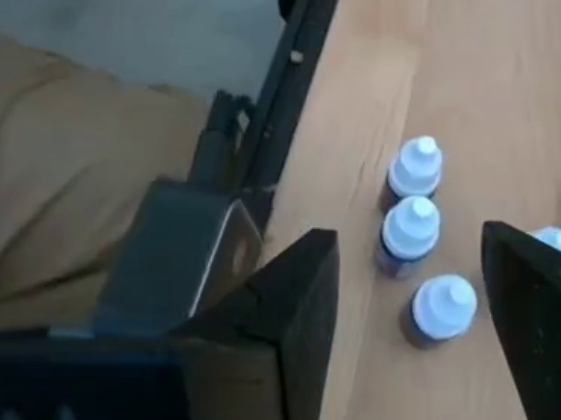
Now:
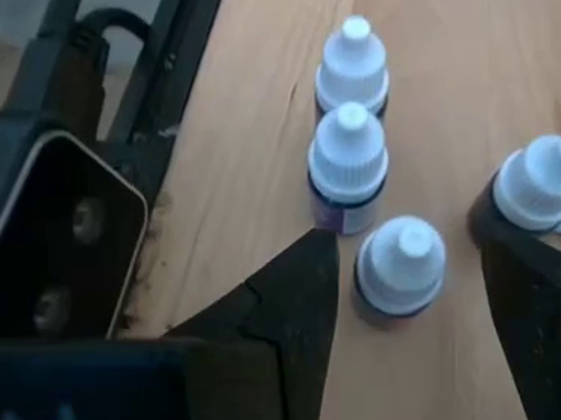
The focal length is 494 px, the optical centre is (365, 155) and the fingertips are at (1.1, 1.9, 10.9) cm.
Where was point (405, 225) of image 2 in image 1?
[453, 283]
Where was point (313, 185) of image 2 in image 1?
[383, 243]
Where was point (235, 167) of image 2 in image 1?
[318, 219]
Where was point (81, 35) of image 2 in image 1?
[227, 125]
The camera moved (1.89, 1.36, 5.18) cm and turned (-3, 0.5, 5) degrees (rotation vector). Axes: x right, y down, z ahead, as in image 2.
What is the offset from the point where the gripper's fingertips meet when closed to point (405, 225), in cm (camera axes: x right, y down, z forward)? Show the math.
Same point in image 1: (453, 283)
Lens distortion: small
Without the rotation = (453, 283) rotated by (3, -0.5, -5) degrees = (457, 248)
Parallax in x = 457 − 405 = 52 px
Pixels from centre = 457 − 365 = 92 px
Depth = (focal length × move right − pixels from centre × move ahead) ÷ parallax = (494 × 1.89 − 92 × 5.18) ÷ 52 = (933.66 − 476.56) ÷ 52 = 457.1 ÷ 52 = 8.8 cm
Right of the camera = (x − centre x) × depth ÷ focal length = (405 − 365) × 8.8 ÷ 494 = 0.7 cm
Down from the camera = (y − centre y) × depth ÷ focal length = (225 − 155) × 8.8 ÷ 494 = 1.2 cm
Offset = (right, down, depth) − fingertips = (0.7, 1.2, 8.8) − (1.1, 1.9, 10.9) = (-0.4, -0.7, -2.1) cm
Would the fingertips close on that exact spot? maybe
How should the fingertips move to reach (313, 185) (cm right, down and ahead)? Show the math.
Same point in image 1: (383, 243)
Lens distortion: small
Without the rotation = (383, 243) rotated by (3, -0.5, -5) degrees = (385, 215)
Parallax in x = 385 − 313 = 72 px
Pixels from centre = 385 − 365 = 20 px
Depth = (focal length × move right − pixels from centre × move ahead) ÷ parallax = (494 × 1.89 − 20 × 5.18) ÷ 72 = (933.66 − 103.6) ÷ 72 = 830.06 ÷ 72 = 11.5 cm
Right of the camera = (x − centre x) × depth ÷ focal length = (313 − 365) × 11.5 ÷ 494 = -1.2 cm
Down from the camera = (y − centre y) × depth ÷ focal length = (185 − 155) × 11.5 ÷ 494 = 0.7 cm
Offset = (right, down, depth) − fingertips = (-1.2, 0.7, 11.5) − (1.1, 1.9, 10.9) = (-2.3, -1.2, 0.6) cm
Would the fingertips close on that exact spot? maybe
